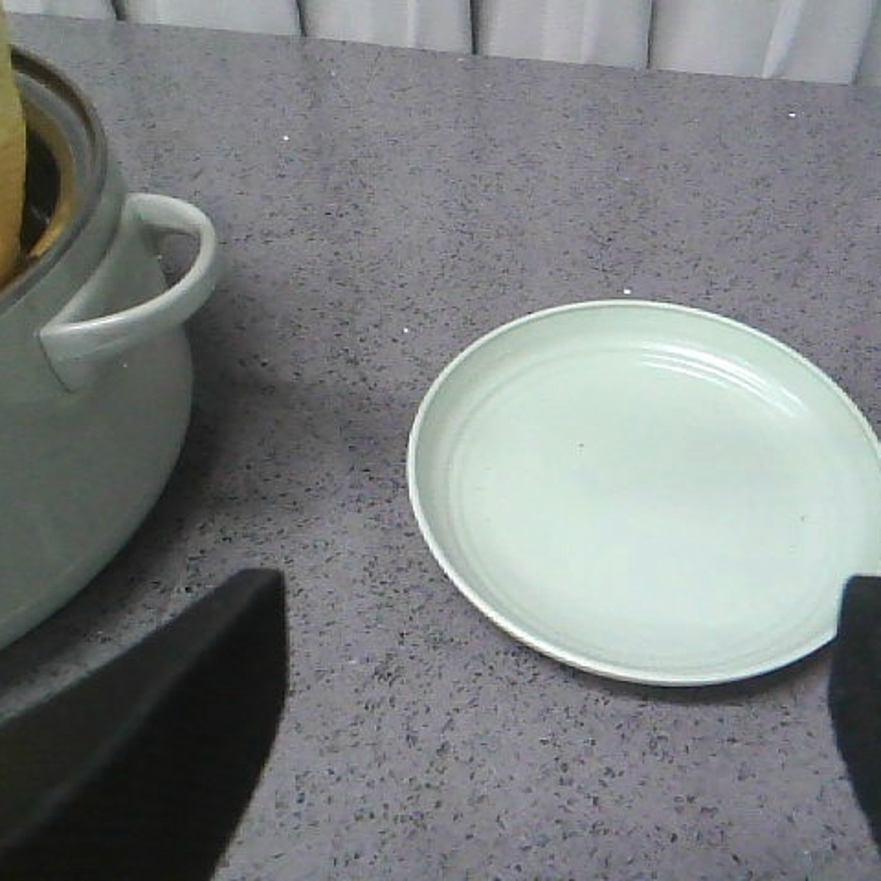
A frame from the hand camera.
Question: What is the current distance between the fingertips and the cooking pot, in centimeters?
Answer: Approximately 21.4 centimeters.

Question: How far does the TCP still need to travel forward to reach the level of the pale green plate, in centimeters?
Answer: The pale green plate: 25.4 centimeters.

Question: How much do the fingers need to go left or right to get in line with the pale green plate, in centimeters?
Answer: 3.7 centimeters to the right.

